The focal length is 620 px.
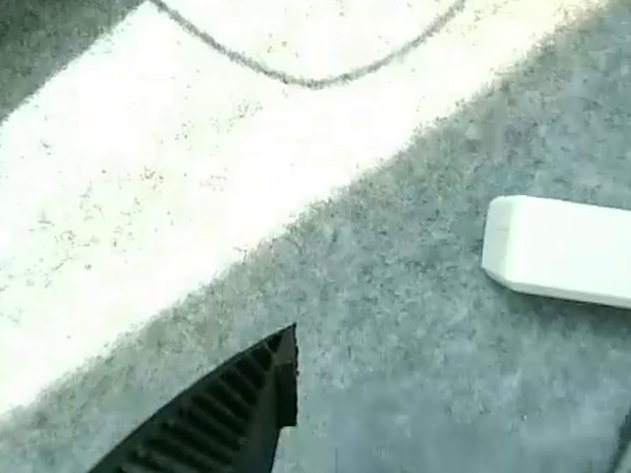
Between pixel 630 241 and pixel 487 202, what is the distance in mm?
41

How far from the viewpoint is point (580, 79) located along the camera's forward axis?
0.164 metres

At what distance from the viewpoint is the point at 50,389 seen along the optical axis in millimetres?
187

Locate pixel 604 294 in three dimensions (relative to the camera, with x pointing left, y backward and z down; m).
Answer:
(-0.062, -0.133, 0.013)

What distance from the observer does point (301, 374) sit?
0.173m

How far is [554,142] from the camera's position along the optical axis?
164mm

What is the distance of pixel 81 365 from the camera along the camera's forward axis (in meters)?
0.185

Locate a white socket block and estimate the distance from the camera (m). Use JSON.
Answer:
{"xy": [611, 255], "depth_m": 0.133}

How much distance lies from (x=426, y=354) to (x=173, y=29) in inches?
4.67

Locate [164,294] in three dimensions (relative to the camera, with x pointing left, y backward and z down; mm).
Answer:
(44, -182, 17)

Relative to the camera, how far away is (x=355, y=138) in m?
0.174

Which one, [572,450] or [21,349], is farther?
[21,349]

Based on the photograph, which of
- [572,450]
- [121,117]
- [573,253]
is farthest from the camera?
[121,117]

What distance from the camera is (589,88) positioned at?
16.3 centimetres

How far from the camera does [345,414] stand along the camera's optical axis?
17.0 cm

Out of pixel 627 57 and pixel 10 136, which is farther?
pixel 10 136

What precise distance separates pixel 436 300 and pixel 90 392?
0.105 m

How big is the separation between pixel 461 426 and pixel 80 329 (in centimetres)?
11.4
